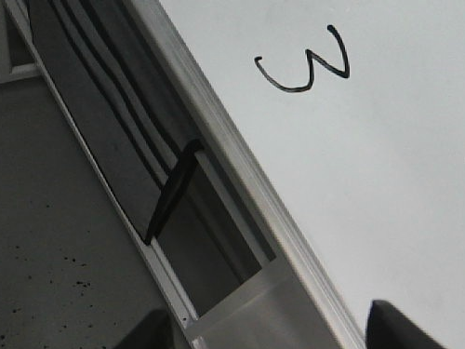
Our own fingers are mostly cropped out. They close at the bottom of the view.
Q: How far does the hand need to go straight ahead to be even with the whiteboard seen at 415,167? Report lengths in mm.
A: 174 mm from the fingertips.
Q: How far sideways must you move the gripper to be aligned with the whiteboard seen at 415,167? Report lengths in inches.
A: Around 3.5 in to the right.
